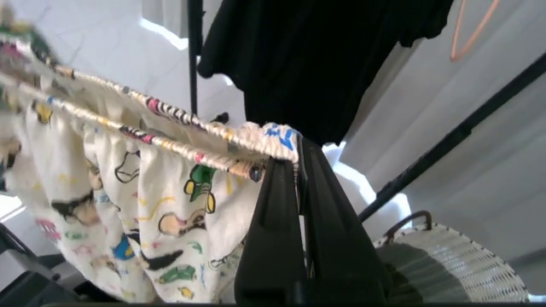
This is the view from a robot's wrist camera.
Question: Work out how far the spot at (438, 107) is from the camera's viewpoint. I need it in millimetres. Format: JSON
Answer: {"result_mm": 883}

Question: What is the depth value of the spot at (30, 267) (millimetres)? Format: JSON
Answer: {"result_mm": 427}

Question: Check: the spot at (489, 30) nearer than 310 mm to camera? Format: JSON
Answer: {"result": false}

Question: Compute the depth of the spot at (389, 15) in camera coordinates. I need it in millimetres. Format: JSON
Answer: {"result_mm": 527}

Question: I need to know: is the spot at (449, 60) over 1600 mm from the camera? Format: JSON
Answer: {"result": false}

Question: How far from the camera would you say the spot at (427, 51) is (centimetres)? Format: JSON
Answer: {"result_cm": 82.1}

